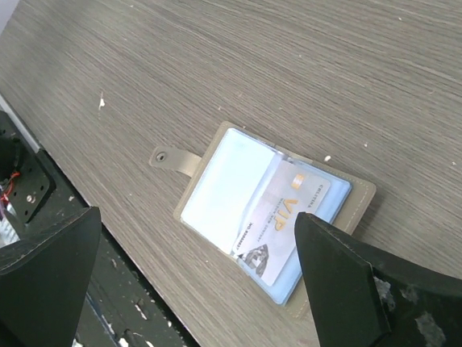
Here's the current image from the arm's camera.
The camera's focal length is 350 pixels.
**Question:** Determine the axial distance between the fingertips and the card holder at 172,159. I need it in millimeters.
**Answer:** around 135 millimeters

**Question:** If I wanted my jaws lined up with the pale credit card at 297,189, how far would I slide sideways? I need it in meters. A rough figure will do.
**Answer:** 0.07 meters right

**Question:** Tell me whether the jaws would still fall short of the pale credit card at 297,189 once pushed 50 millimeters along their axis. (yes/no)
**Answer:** yes

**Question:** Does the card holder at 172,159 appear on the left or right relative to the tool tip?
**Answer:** left

